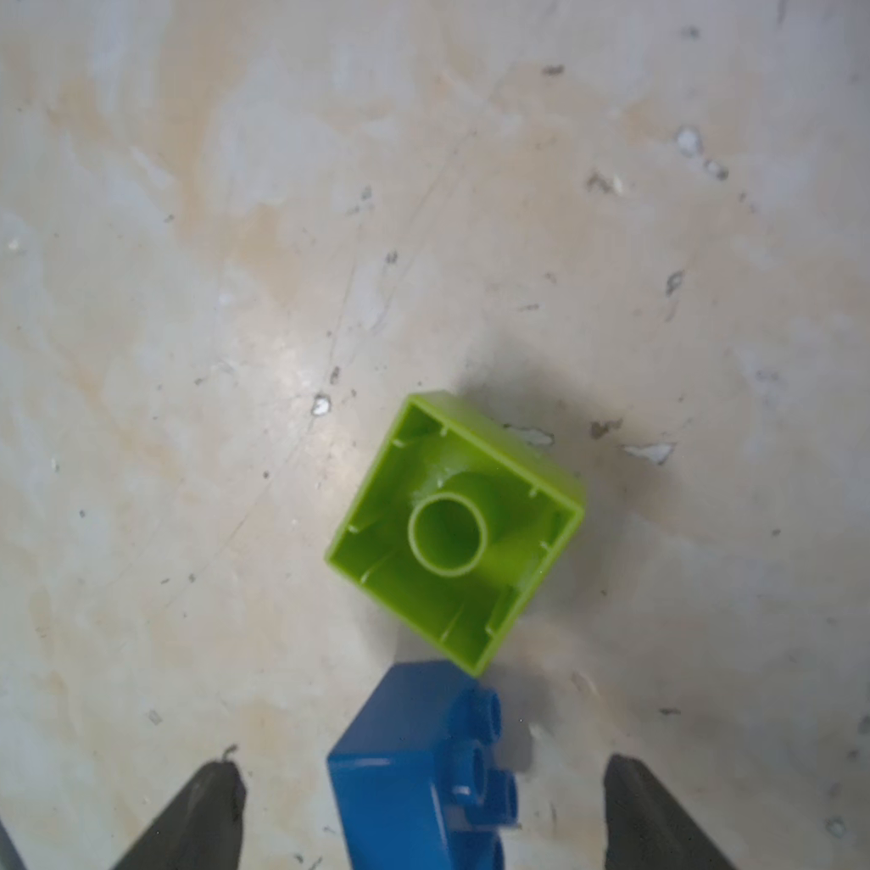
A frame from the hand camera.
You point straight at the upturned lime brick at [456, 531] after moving 0.5 cm right and 3.1 cm up.
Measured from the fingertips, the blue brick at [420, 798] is 0.6 cm away.
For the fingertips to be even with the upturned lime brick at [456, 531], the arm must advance 2.1 cm.
